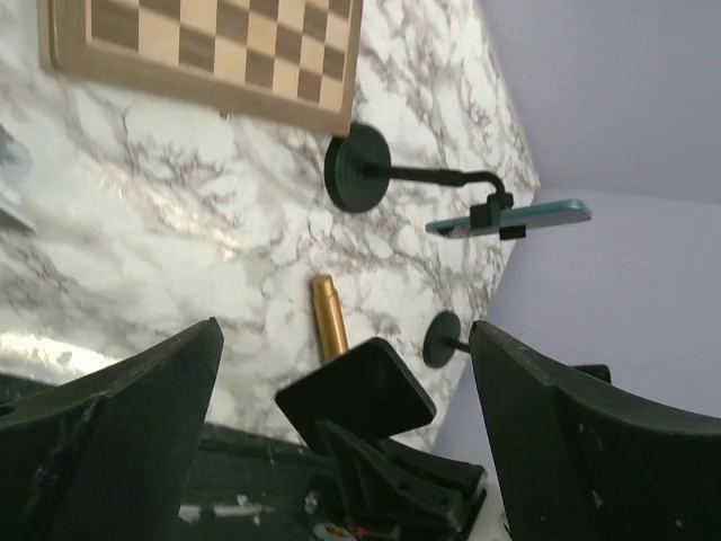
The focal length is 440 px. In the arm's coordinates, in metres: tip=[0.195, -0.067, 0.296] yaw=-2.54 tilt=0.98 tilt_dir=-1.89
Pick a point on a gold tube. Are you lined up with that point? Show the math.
Gold tube: at (329, 318)
Where the gripper would land if it went straight down: (58, 218)
Gap right in the picture ≈ 0.251 m
Gap up in the picture ≈ -0.164 m
Picture right, in the arm's axes = (cos(yaw), sin(yaw)) = (cos(-2.54), sin(-2.54)) = (-0.824, -0.566)
Picture up, in the arm's axes = (-sin(yaw), cos(yaw)) = (0.566, -0.824)
Move = gap right × picture right + gap up × picture up = 0.251 × (-0.824, -0.566) + (-0.164) × (0.566, -0.824) = (-0.300, -0.007) m
Goal = tip + move = (0.195, -0.067) + (-0.300, -0.007) = (-0.105, -0.074) m
Distance to move = √((-0.300)² + (-0.007)²) = 0.300 m
Lined up (within 0.02 m)? 0.300 ≥ 0.02, so no
